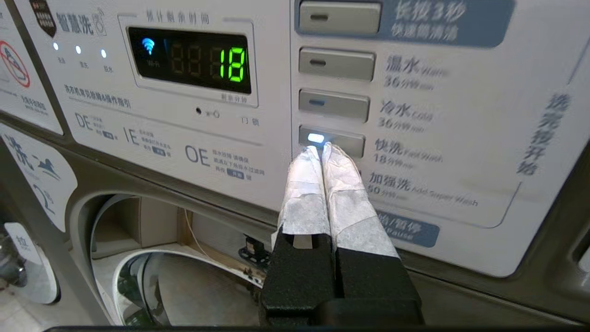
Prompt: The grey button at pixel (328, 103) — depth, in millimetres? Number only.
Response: 127

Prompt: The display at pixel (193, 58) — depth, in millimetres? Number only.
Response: 144

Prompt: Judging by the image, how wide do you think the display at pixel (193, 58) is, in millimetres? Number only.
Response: 26

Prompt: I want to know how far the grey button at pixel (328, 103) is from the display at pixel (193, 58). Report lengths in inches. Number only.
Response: 2.8

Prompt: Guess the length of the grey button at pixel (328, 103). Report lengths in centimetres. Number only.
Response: 3.0

